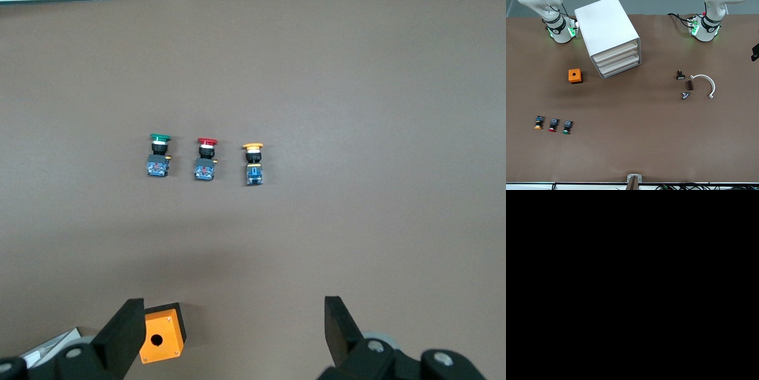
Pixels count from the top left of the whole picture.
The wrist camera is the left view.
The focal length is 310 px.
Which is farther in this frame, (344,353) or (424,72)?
(424,72)

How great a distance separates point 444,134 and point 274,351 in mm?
553

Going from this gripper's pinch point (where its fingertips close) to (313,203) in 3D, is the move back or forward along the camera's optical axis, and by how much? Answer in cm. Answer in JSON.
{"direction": "forward", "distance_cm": 44.4}

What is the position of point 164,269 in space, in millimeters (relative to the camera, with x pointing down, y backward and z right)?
(156, -609, -180)

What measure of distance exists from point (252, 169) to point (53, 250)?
16.79 inches

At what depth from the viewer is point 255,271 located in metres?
0.61

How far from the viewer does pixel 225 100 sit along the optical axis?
59.2 centimetres

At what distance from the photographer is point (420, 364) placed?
0.330 ft

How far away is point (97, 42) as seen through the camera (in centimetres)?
58.0

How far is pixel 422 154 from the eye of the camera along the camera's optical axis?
60.5 cm

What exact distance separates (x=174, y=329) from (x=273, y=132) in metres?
0.41

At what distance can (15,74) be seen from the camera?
58.1 cm

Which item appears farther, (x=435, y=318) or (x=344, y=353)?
(x=435, y=318)

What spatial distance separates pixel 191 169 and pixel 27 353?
476 mm

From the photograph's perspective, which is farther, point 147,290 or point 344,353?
point 147,290

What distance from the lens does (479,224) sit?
615 millimetres

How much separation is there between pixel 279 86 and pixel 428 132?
0.31 metres

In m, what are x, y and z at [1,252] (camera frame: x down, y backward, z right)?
(0.122, -0.599, -0.500)

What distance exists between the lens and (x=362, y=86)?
1.953ft

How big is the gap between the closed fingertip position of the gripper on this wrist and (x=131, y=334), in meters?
0.05

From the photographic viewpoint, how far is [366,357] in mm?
99

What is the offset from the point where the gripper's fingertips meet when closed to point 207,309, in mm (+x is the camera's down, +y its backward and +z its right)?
(178, -452, -85)

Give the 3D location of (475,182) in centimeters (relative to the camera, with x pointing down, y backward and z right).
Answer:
(-1.8, -61.0, 44.4)

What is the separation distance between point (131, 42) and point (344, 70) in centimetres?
41.3

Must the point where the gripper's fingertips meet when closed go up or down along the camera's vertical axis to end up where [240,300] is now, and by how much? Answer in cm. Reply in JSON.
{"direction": "down", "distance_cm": 16.0}
